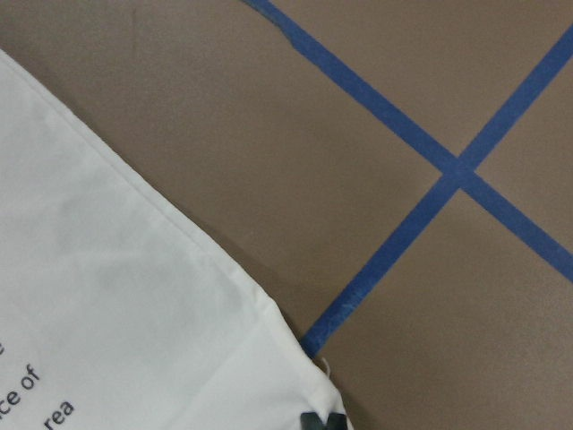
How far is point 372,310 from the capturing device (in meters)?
0.20

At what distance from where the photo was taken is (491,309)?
0.19 meters

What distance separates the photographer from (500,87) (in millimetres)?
198

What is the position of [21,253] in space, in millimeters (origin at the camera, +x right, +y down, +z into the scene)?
(-132, 20, 205)

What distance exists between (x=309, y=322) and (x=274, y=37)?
0.14m

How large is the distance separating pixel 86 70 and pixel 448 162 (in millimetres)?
186

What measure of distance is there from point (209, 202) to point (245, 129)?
4.0cm

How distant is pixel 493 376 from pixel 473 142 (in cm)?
10.9

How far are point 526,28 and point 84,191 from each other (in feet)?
0.75

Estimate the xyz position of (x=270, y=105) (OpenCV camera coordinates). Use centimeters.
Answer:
(-0.8, -5.3, 20.4)

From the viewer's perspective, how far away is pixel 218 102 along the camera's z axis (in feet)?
0.67

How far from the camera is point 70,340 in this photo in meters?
0.20

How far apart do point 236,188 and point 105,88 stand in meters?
0.09

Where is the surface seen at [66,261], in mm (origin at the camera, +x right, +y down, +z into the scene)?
(-109, 23, 203)

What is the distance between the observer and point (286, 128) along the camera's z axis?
0.664 feet

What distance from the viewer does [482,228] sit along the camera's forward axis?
195 mm

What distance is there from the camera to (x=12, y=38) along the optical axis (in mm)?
214

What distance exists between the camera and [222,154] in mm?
204
